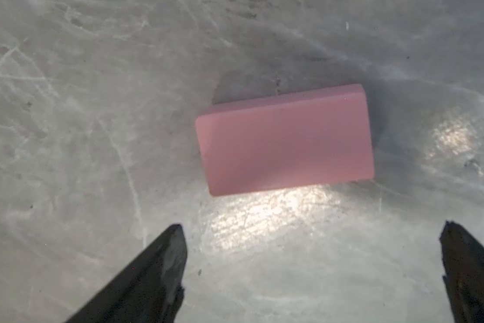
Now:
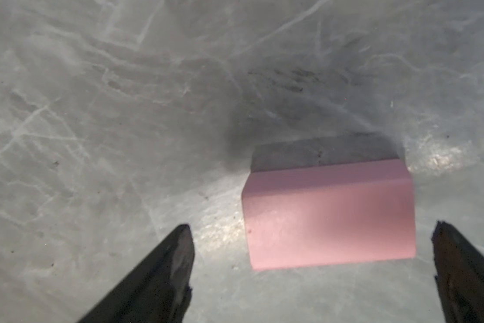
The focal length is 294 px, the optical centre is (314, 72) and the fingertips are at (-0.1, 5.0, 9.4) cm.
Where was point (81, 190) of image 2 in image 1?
[53, 130]
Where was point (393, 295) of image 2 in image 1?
[364, 231]
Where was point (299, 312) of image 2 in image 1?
[269, 250]
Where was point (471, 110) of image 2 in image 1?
[430, 27]
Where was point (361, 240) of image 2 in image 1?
[318, 166]
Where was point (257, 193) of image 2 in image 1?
[213, 123]
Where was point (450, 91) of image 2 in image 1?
[407, 9]
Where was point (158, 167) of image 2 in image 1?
[122, 103]
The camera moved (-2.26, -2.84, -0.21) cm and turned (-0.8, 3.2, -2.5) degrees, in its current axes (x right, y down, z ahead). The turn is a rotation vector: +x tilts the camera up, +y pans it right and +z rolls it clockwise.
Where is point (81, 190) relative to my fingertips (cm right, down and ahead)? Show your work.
Same point in image 1: (53, 130)
Lens distortion: small
Corrected for the turn = (53, 130) rotated by (0.8, -3.2, 2.5) degrees = (20, 116)
Disparity in y = 116 - 190 = -74 px
Pixels from centre = 116 - 72 = 44 px
Depth = (focal length × move down - pixels from centre × move ahead) / disparity = (294 × (-2.84) - 44 × (-0.21)) / (-74) = (-834.96 - (-9.24)) / (-74) = -825.72 / (-74) = 11.2 cm
Right of the camera ≈ -8.9 cm
Down from the camera ≈ 4.2 cm
Offset = (right, down, depth) - fingertips = (-8.9, 4.2, 11.2) - (-0.1, 5.0, 9.4) = (-8.8, -0.8, 1.8) cm
Between the fingers? no
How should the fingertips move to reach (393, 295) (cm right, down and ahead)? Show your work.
Same point in image 1: (364, 231)
Lens distortion: small
Corrected for the turn = (364, 231) rotated by (0.8, -3.2, 2.5) degrees = (340, 226)
Disparity in y = 226 - 295 = -69 px
Pixels from centre = 226 - 72 = 154 px
Depth = (focal length × move down - pixels from centre × move ahead) / disparity = (294 × (-2.84) - 154 × (-0.21)) / (-69) = (-834.96 - (-32.34)) / (-69) = -802.62 / (-69) = 11.6 cm
Right of the camera ≈ 3.2 cm
Down from the camera ≈ 8.3 cm
Offset = (right, down, depth) - fingertips = (3.2, 8.3, 11.6) - (-0.1, 5.0, 9.4) = (3.3, 3.3, 2.2) cm
Between the fingers? no
